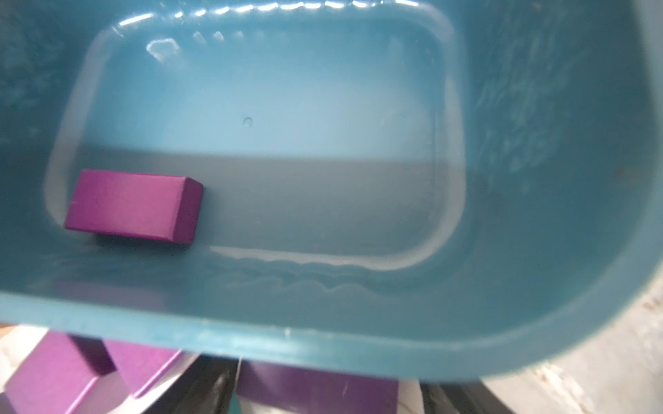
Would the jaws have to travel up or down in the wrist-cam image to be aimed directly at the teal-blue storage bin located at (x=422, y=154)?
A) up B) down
A)
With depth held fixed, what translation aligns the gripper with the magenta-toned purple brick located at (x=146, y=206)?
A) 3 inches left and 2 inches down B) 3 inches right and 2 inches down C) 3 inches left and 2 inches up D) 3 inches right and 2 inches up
C)
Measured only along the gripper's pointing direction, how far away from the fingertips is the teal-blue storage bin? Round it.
2 inches
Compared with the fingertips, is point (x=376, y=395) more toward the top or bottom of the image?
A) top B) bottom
B)
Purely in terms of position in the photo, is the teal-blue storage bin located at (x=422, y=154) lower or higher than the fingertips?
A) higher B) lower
A)
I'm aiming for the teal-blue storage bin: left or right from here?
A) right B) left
A)
